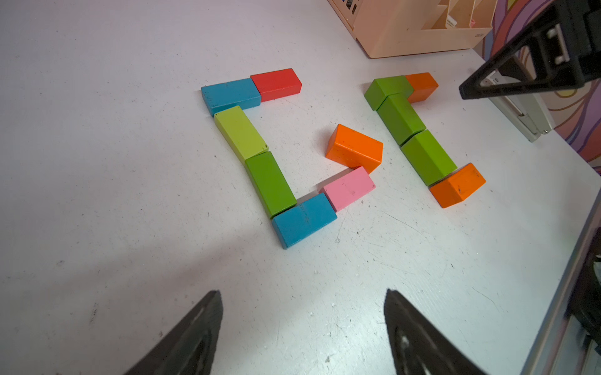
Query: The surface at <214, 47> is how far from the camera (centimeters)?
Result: ~28.2 cm
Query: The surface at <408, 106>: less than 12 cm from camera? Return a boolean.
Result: False
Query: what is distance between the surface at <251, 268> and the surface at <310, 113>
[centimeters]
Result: ~19.2 cm
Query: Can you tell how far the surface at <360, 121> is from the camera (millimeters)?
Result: ~298 mm
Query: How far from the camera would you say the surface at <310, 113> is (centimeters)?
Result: ~27.9 cm
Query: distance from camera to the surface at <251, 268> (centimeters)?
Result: ~18.7 cm
